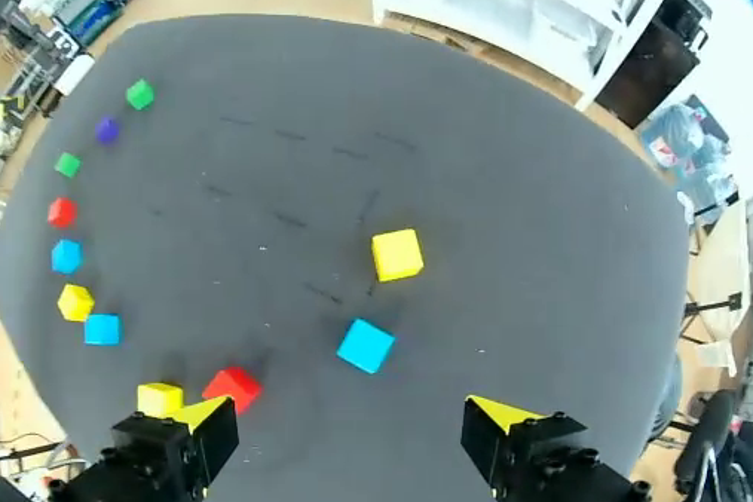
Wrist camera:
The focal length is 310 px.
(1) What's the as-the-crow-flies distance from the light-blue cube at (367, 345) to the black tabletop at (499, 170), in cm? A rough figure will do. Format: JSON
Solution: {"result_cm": 21}
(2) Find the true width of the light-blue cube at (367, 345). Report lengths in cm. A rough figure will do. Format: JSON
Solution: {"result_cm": 3}
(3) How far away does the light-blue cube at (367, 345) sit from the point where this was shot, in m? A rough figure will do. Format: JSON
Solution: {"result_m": 0.22}
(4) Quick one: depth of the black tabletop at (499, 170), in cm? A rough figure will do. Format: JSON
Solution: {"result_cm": 27}
